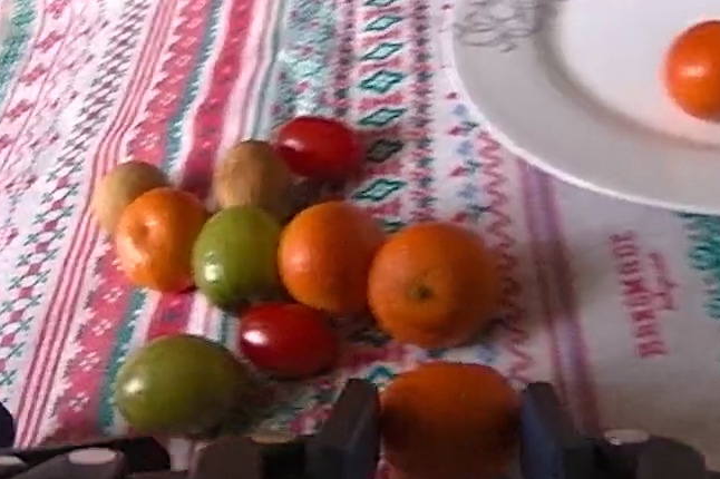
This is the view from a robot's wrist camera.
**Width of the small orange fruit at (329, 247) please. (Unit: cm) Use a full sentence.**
A grasp on the small orange fruit at (329, 247) requires a jaw opening of about 2.5 cm.

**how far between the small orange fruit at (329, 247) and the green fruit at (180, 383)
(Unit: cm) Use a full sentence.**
In the real scene, the small orange fruit at (329, 247) and the green fruit at (180, 383) are separated by 5.3 cm, point to point.

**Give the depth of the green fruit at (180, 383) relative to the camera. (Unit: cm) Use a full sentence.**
The distance between the lens and the green fruit at (180, 383) is 20.2 cm.

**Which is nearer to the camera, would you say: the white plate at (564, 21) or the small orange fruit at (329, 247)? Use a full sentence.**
The nearer to the camera, of the white plate at (564, 21) and the small orange fruit at (329, 247), is the small orange fruit.

